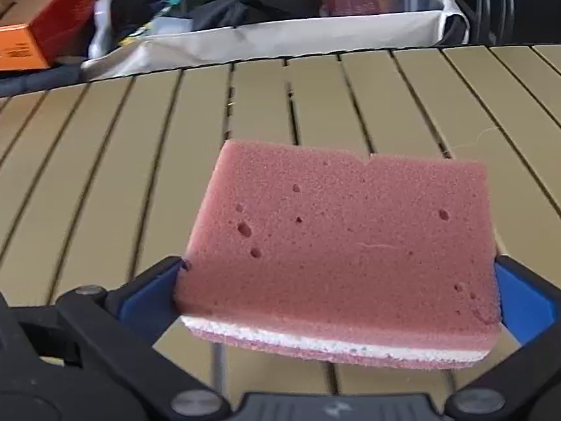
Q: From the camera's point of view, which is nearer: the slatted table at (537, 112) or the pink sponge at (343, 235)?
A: Of the slatted table at (537, 112) and the pink sponge at (343, 235), the shallower in depth is the pink sponge.
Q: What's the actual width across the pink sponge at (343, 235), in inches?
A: The true width of the pink sponge at (343, 235) is 4 inches.
